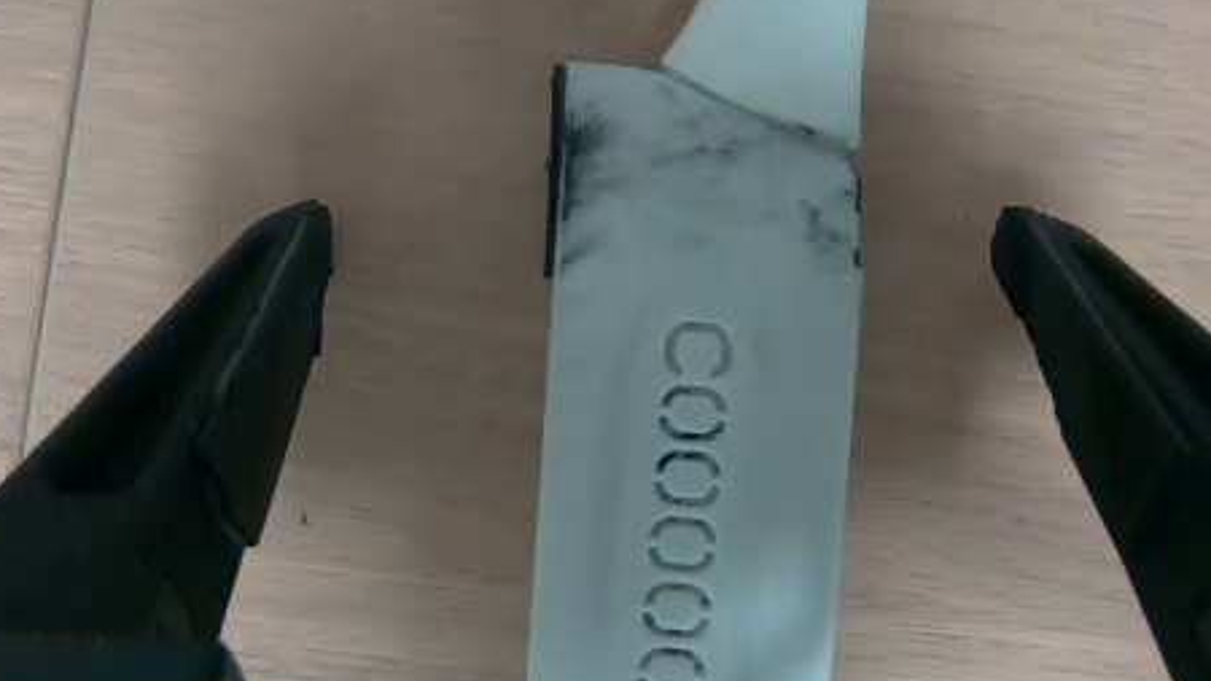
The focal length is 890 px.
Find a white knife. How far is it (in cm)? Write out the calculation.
Position in the image: (727, 442)
Edge pixels: (548, 228), (862, 253)
Size in pixels = √((862 - 548)² + (253 - 228)²) = 315 px
Real size ≈ 4.3 cm
Distance = focal length · real size / size in pixels = 890 · 4.3 / 315 = 12.1 cm
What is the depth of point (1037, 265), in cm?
12.4
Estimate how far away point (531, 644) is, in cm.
12.4
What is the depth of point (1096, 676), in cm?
14.0
